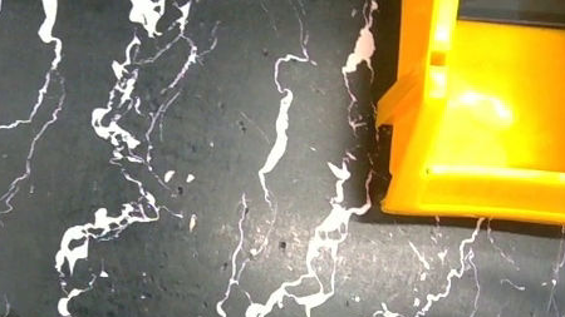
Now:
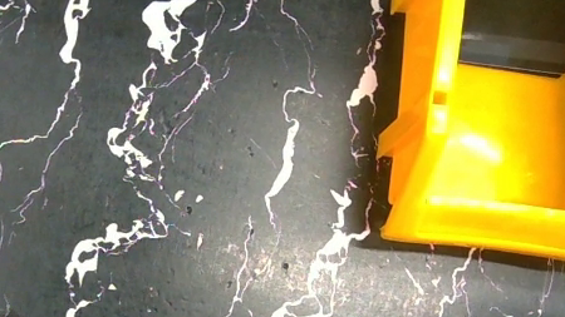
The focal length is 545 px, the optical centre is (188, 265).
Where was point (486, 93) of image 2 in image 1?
[492, 51]
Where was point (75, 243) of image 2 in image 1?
[64, 231]
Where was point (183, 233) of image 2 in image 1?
[175, 215]
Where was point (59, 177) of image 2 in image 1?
[44, 163]
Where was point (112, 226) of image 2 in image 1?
[101, 211]
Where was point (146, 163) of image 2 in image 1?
[133, 144]
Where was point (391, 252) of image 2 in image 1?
[394, 226]
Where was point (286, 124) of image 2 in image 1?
[279, 95]
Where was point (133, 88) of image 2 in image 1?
[117, 65]
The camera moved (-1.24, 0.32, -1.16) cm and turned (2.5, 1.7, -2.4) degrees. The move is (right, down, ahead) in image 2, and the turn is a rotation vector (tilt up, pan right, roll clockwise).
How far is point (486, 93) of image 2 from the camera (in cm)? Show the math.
Match in image 1: (492, 51)
Lens distortion: small
Corrected for the turn = (492, 51) rotated by (-2.5, -1.7, 2.4) degrees = (475, 93)
Disparity in x = 475 − 486 = -11 px
Pixels from centre = 475 − 188 = 287 px
Depth = (focal length × move right − pixels from centre × move ahead) ÷ disparity = (545 × (-1.24) − 287 × (-1.16)) ÷ (-11) = (-675.8 − (-332.92)) ÷ (-11) = -342.88 ÷ (-11) = 31.2 cm
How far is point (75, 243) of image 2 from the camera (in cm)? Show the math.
Match in image 1: (64, 231)
Lens distortion: small
Corrected for the turn = (64, 231) rotated by (-2.5, -1.7, 2.4) degrees = (48, 249)
Disparity in x = 48 − 75 = -27 px
Pixels from centre = 48 − 188 = -140 px
Depth = (focal length × move right − pixels from centre × move ahead) ÷ disparity = (545 × (-1.24) − (-140) × (-1.16)) ÷ (-27) = (-675.8 − 162.4) ÷ (-27) = -838.2 ÷ (-27) = 31.0 cm
